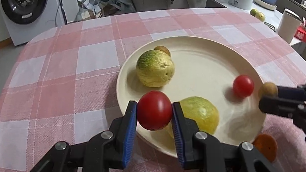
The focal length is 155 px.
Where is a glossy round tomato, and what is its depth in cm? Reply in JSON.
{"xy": [154, 113], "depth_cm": 10.9}
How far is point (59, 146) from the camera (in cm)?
6.4
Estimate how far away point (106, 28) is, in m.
0.330
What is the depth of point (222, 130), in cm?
15.9
